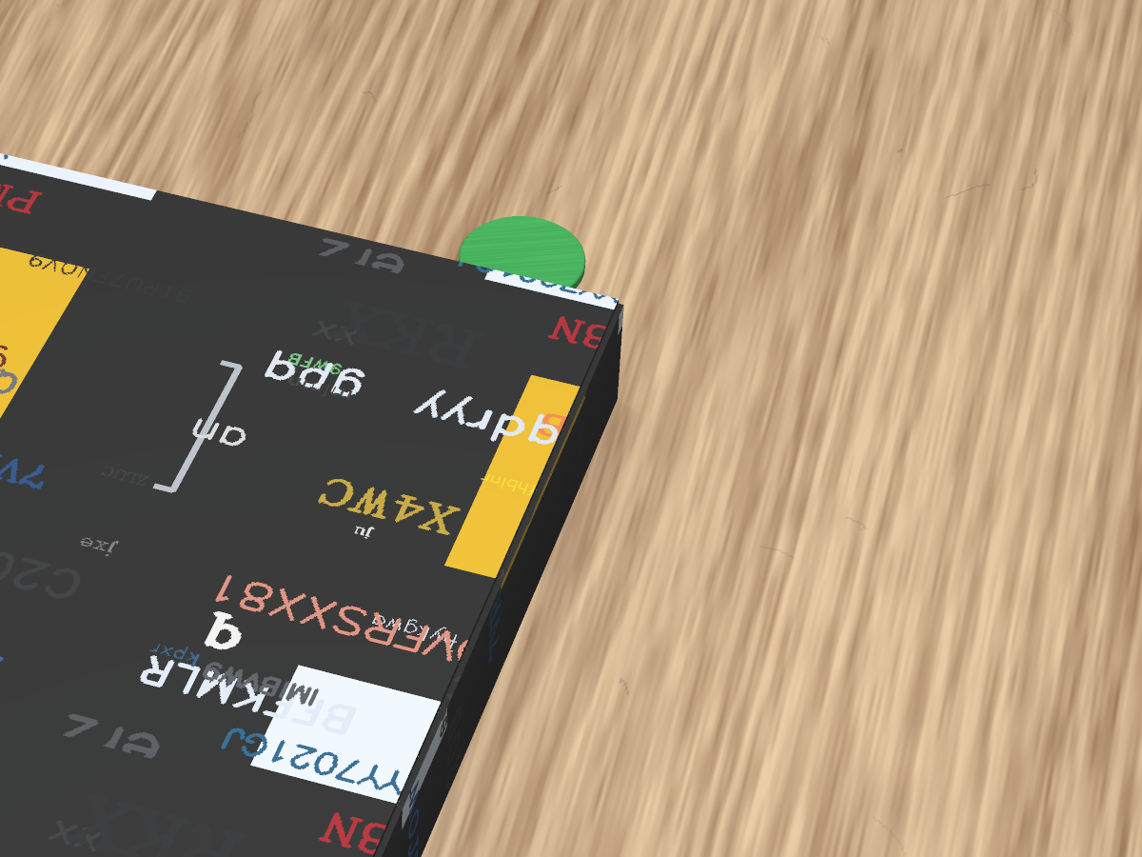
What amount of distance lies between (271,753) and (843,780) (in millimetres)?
93

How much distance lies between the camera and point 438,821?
0.591 m

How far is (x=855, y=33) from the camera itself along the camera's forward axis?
28.91 inches

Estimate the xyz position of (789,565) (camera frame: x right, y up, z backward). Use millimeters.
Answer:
(36, -23, -633)

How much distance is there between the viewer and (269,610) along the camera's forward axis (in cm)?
58.9

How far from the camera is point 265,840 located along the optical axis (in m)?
0.557

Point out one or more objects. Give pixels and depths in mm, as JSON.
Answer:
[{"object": "coin", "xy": [526, 249], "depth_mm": 683}]

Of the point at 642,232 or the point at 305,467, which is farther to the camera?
the point at 642,232

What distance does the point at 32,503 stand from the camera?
1.980 ft

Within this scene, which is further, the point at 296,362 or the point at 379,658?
the point at 296,362

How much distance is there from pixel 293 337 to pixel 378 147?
8.1cm

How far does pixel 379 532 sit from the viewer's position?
0.602 metres

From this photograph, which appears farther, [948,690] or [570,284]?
[570,284]

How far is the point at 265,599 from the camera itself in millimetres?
591

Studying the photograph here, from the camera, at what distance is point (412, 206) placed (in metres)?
0.693

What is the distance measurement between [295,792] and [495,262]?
0.479 feet

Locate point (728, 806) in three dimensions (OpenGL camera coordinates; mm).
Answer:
(24, -59, -595)
